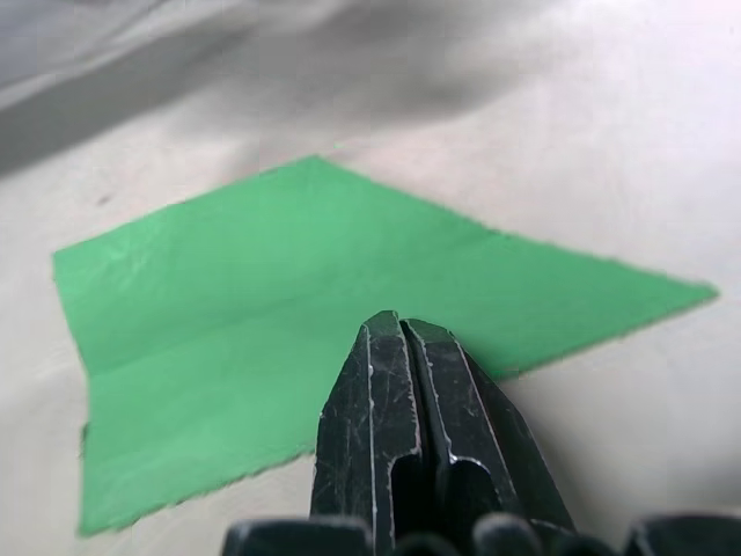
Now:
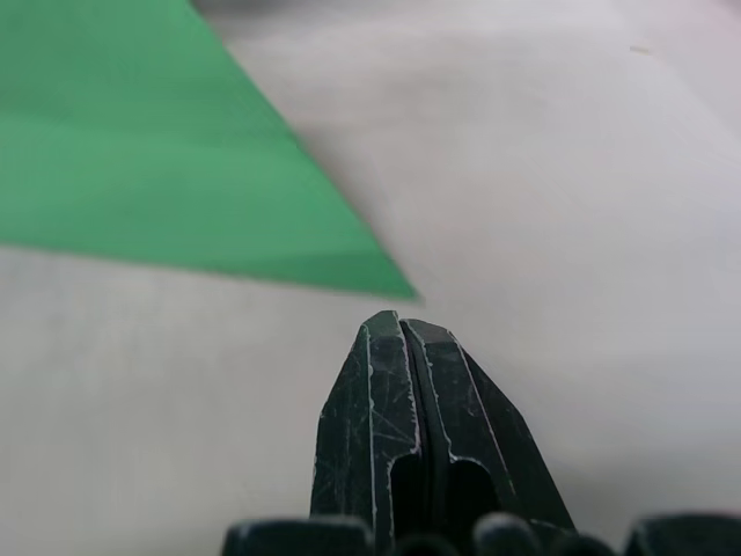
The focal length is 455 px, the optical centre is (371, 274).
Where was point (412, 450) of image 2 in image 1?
on the gripper
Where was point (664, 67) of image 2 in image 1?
out of view
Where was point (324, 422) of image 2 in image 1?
on the gripper
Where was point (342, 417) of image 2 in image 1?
on the gripper
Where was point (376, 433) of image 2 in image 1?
on the gripper
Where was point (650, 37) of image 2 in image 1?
out of view
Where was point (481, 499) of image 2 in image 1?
on the gripper
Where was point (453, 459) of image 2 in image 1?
on the gripper
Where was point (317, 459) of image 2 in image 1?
on the gripper
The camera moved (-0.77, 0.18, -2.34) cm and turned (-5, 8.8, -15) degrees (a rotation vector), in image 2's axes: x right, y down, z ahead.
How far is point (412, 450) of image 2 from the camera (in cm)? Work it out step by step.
Same point in image 1: it moves with the camera, so can't triangulate
Depth by eye ≈ 5.9 cm
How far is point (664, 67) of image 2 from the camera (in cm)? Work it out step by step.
Same point in image 1: out of view, so can't triangulate
Depth by eye ≈ 17.2 cm
